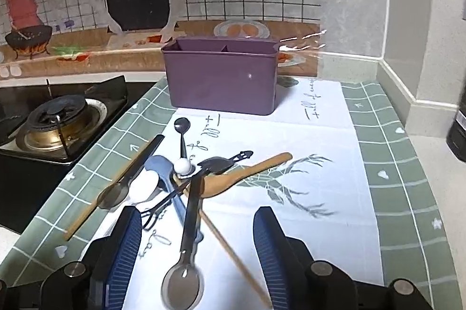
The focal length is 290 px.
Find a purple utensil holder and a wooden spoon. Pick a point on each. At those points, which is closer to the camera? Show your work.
Purple utensil holder: pixel (228, 74), depth: about 44.8 cm
Wooden spoon: pixel (217, 183), depth: about 34.2 cm
Comparison: 34.2 < 44.8
Closer to the camera: wooden spoon
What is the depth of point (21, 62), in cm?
78.3
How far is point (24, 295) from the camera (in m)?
0.06
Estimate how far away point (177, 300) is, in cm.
22.3
